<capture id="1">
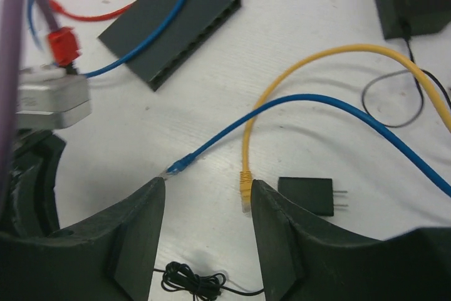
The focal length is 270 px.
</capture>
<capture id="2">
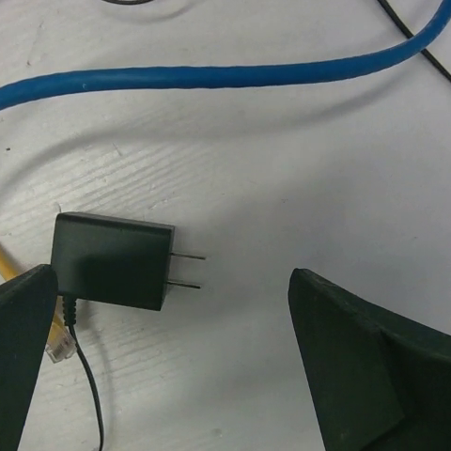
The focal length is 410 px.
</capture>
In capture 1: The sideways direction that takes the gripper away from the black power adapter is left.
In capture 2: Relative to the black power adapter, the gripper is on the right.
